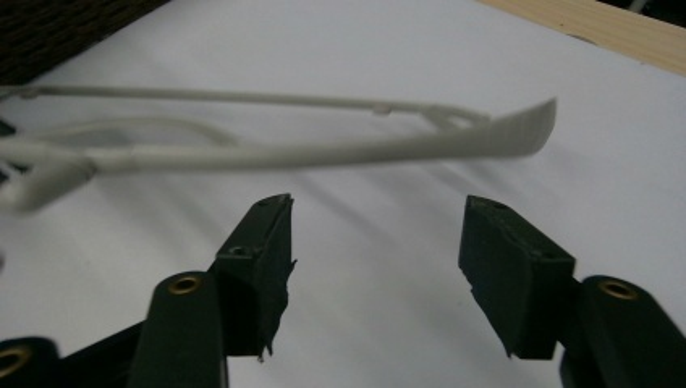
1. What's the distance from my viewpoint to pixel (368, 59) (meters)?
Close to 0.300 metres.
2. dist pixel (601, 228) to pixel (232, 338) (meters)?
Straight line: 0.224 metres.
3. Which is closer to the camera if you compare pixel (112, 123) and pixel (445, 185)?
It's pixel (445, 185).
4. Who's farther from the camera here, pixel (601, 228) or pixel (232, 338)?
Pixel (601, 228) sits farther back.
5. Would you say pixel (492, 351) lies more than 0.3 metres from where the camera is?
No
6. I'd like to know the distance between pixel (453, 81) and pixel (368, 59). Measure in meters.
0.075 metres
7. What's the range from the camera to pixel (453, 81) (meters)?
Its depth is about 0.279 metres.
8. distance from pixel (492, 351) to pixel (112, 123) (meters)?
Approximately 0.310 metres.
